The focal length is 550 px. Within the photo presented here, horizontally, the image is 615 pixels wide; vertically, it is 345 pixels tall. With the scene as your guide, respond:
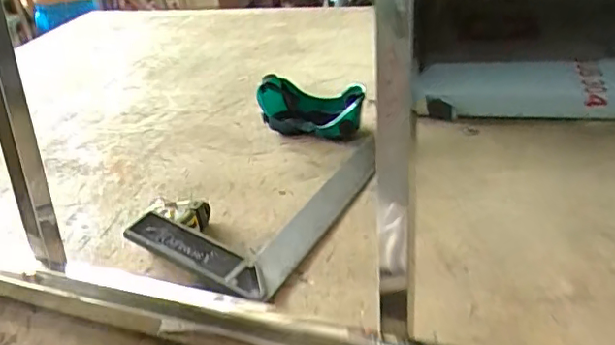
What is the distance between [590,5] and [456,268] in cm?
92.9

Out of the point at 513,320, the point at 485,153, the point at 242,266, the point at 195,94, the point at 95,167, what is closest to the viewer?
the point at 513,320

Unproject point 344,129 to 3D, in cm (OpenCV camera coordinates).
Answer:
(5.7, -6.6, 83.9)

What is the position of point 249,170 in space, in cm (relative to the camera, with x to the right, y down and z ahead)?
(-8.3, -0.3, 79.3)

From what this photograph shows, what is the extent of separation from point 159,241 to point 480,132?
482 mm

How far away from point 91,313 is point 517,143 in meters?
0.578

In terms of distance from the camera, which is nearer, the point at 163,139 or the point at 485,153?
the point at 485,153

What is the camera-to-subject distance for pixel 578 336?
48.6 centimetres

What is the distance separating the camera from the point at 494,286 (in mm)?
546

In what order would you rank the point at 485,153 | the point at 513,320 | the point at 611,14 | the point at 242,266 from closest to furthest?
the point at 513,320 < the point at 242,266 < the point at 485,153 < the point at 611,14

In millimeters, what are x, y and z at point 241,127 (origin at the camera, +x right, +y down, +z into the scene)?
(-111, -76, 922)

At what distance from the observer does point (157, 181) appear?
0.787 m

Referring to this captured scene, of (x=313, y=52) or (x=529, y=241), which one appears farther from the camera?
(x=313, y=52)

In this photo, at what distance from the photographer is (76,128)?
1.013 metres

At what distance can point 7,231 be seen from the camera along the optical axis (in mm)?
745

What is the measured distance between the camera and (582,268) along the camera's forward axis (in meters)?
0.554

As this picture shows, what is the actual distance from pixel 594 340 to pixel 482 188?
0.245 m

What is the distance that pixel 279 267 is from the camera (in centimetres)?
59.6

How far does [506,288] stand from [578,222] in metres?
0.135

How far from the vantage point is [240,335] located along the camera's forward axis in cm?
50.5

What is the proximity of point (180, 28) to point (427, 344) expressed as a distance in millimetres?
1148

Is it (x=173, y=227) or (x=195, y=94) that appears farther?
(x=195, y=94)

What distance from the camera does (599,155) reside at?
2.362 ft
